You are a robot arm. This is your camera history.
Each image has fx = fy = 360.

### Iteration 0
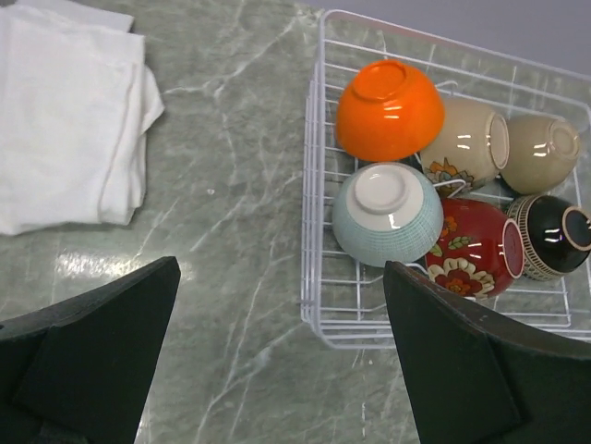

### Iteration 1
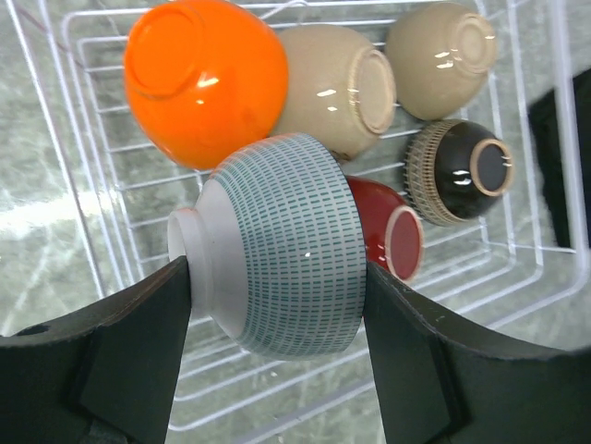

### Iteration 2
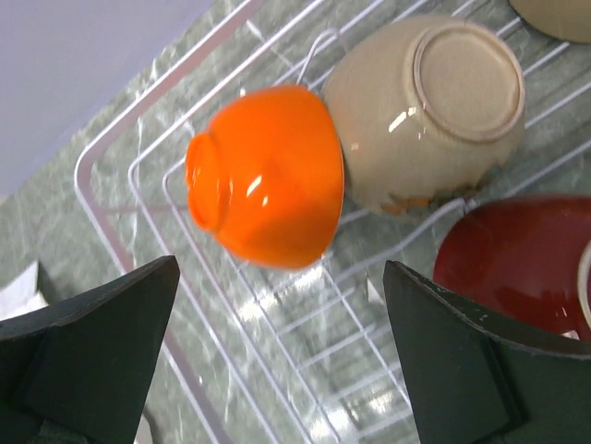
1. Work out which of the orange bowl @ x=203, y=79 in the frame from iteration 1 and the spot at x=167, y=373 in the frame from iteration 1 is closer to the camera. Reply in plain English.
The spot at x=167, y=373 in the frame from iteration 1, I think.
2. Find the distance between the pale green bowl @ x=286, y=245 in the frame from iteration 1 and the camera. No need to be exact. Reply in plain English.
I'd estimate 130 millimeters.
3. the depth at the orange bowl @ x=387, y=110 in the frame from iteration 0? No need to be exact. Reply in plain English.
Somewhere near 344 millimeters.
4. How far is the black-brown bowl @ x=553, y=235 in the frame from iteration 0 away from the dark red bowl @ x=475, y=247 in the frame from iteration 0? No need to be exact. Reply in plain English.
Estimated: 152 millimeters.
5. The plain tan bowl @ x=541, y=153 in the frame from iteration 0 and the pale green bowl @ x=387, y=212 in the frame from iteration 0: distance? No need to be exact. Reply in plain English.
roughly 263 millimeters
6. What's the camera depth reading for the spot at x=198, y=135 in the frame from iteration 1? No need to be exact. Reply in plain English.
Looks like 225 millimeters.
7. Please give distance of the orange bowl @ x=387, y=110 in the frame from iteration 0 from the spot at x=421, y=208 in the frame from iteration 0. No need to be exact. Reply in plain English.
approx 100 millimeters
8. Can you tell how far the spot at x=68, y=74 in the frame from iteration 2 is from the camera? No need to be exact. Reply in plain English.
307 millimeters or so.
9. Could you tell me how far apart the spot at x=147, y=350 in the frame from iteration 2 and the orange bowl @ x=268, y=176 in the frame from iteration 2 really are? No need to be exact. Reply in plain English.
About 98 millimeters apart.
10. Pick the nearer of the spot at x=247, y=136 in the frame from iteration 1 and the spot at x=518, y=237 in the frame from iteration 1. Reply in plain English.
The spot at x=247, y=136 in the frame from iteration 1 sits closer.
